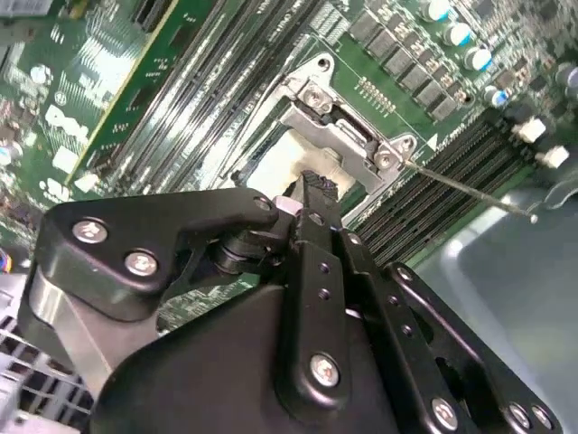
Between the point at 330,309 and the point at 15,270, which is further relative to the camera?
the point at 15,270

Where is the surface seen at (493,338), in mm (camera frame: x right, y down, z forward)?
(91, 54, 156)

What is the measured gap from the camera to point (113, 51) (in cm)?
15.2

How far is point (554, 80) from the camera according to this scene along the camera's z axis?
6.32 inches

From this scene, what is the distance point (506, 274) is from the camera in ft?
0.559

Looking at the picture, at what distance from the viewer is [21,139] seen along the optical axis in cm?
17.2

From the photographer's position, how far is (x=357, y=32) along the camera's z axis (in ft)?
0.473

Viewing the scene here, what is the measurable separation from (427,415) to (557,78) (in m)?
0.167

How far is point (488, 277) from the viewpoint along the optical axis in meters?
0.177

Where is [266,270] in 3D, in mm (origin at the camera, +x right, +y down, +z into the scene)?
(-6, 17, 113)

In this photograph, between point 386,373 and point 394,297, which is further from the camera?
point 394,297

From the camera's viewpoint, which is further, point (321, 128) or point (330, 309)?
point (321, 128)

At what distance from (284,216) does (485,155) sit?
0.114 m

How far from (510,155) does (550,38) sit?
2.04 inches

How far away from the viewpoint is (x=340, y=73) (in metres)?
0.158

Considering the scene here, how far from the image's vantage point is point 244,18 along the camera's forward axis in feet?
0.476

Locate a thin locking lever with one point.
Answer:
(469, 190)

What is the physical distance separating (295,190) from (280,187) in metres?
0.027
